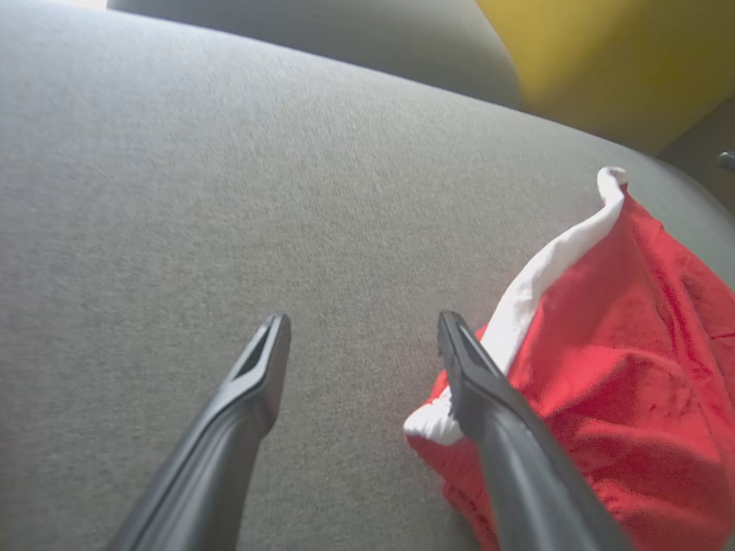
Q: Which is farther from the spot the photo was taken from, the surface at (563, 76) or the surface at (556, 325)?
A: the surface at (563, 76)
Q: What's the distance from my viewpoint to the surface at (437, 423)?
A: about 12.7 centimetres
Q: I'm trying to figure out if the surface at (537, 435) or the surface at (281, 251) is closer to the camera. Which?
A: the surface at (537, 435)
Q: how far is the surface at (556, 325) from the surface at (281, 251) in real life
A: about 13.1 centimetres
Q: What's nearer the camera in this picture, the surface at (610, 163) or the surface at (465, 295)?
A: the surface at (465, 295)
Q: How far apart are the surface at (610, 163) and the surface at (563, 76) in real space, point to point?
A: about 26.9 centimetres
